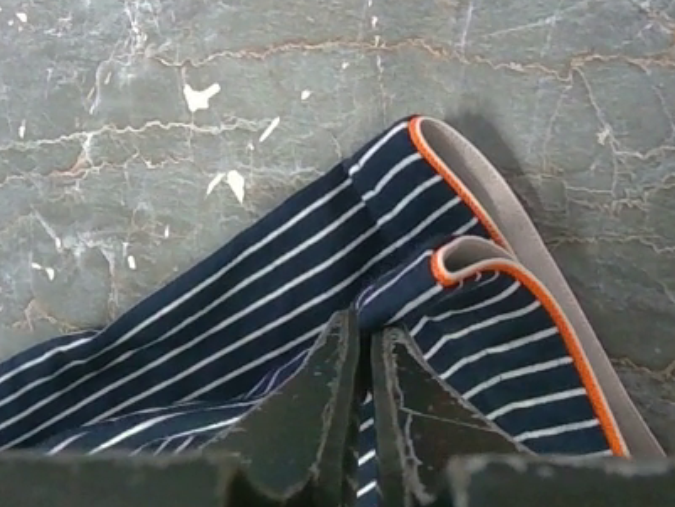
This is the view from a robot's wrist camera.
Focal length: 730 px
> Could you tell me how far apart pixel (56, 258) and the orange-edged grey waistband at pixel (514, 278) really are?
~140 millimetres
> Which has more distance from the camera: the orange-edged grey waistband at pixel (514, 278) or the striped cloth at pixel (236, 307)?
The striped cloth is deeper.
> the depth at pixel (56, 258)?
Somewhere near 221 millimetres.
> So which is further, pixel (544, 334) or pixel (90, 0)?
I think pixel (90, 0).
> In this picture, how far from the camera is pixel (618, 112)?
Its depth is about 150 millimetres.
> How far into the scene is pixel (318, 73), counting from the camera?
It's roughly 177 millimetres from the lens.
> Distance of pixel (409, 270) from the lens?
Its depth is about 153 millimetres.
